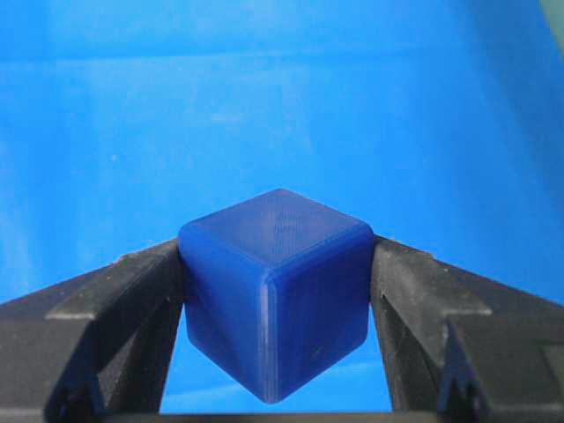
- measured depth of the spot at (154, 329): 12.9 cm
- camera depth of the spot at (214, 202): 43.3 cm
- front-most of the spot at (355, 34), the spot at (367, 236): The spot at (367, 236)
- camera-to-spot at (35, 30) distance: 46.5 cm
- est. distance the spot at (214, 202) to the spot at (355, 34): 20.0 cm
- the spot at (345, 305) depth: 12.3 cm
- the spot at (273, 321) depth estimate: 10.5 cm
